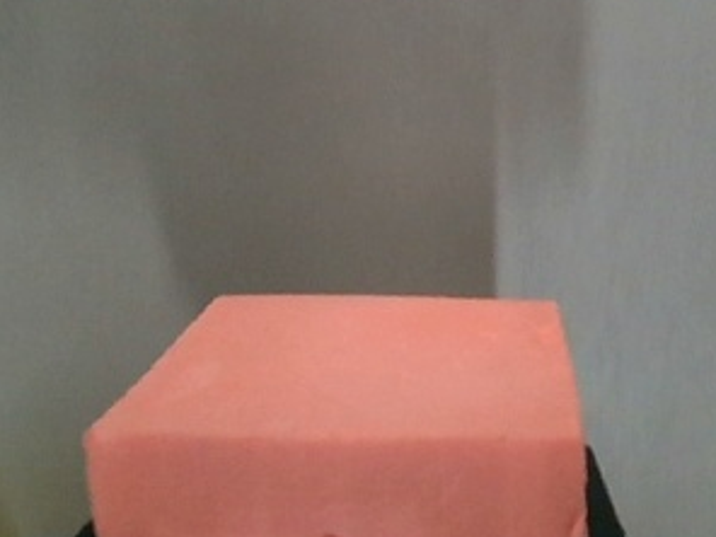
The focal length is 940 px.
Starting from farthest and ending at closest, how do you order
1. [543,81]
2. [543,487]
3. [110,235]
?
[110,235] → [543,81] → [543,487]

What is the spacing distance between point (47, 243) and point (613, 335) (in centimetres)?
13.3

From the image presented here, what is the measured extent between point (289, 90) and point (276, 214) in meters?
0.029

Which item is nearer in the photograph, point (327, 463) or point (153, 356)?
point (327, 463)

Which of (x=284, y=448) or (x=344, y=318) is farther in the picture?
(x=344, y=318)

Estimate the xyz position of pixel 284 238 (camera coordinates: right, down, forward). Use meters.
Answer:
(-0.017, -0.007, 0.218)

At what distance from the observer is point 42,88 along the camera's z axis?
21.2 centimetres

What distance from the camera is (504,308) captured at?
162mm

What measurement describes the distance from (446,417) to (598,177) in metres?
0.106

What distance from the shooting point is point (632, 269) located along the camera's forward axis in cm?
21.2

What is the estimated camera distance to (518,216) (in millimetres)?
211

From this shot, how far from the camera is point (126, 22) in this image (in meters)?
0.205

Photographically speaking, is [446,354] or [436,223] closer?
[446,354]

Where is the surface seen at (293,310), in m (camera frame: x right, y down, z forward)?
(-0.011, 0.007, 0.164)

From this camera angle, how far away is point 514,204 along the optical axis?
21.0 centimetres

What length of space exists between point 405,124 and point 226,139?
0.133 ft

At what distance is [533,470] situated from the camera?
0.365 feet

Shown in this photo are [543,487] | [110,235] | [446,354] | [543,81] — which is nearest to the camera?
[543,487]

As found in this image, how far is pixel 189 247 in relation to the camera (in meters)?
0.221

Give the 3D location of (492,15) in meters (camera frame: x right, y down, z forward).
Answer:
(0.029, -0.055, 0.197)

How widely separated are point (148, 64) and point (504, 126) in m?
0.080

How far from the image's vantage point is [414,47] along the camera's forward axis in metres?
0.201

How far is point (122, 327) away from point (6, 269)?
3.0 cm
